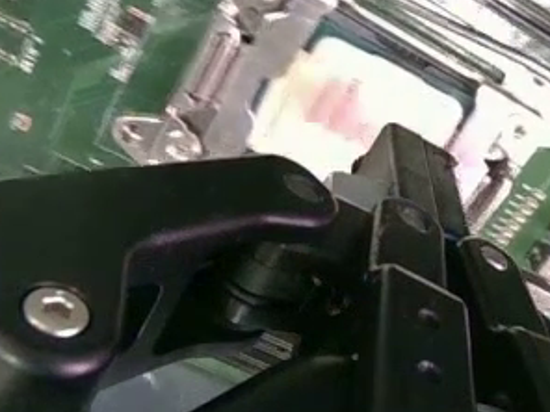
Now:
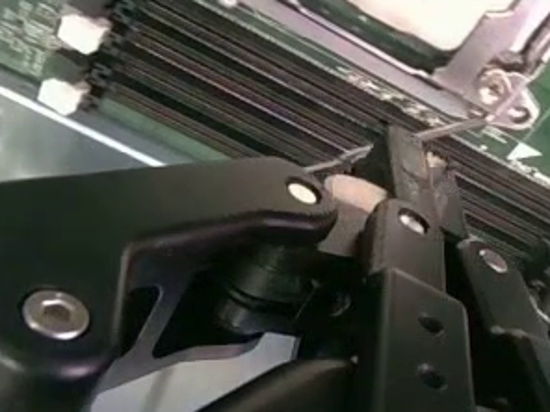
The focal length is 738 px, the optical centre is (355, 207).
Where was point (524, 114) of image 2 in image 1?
hidden
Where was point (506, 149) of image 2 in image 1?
hidden
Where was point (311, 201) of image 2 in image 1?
on the gripper
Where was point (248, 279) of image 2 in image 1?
on the gripper
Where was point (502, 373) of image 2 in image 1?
on the gripper
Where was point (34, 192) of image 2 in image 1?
on the gripper
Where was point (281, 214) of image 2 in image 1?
on the gripper
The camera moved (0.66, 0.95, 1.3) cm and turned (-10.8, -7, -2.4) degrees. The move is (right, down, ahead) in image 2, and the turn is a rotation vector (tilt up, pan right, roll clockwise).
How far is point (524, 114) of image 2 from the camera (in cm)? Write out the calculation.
In image 1: hidden, so can't triangulate
Depth by eye ≈ 19.7 cm
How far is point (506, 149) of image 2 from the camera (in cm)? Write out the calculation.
In image 1: hidden, so can't triangulate
Depth by eye ≈ 20.5 cm
